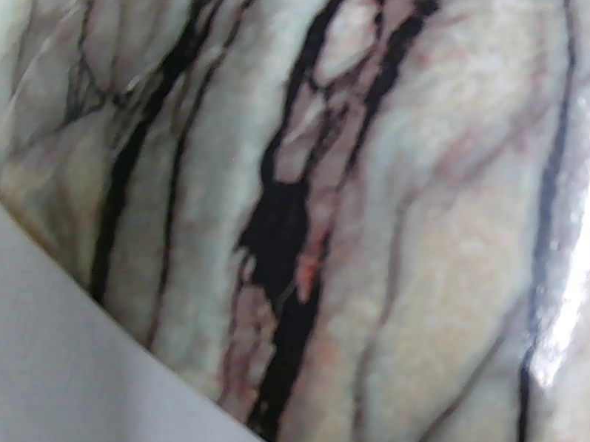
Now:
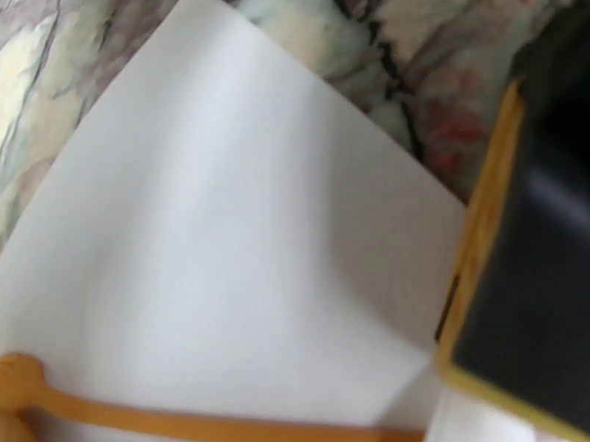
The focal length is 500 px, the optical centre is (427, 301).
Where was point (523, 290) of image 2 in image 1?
moved
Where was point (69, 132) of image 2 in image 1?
out of view
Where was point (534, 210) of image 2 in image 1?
moved
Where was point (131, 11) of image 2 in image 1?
out of view
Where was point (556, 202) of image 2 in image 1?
moved
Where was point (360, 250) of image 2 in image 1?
out of view
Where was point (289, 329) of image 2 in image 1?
out of view
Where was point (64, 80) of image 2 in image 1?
out of view
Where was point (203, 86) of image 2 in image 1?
out of view
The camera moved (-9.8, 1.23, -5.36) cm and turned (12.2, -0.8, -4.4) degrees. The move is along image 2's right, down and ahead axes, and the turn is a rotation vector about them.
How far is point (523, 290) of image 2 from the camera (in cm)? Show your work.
In image 1: it moved, so can't triangulate
Depth: about 6.0 cm
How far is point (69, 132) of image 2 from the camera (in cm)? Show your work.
In image 1: out of view, so can't triangulate
Depth: about 11.1 cm
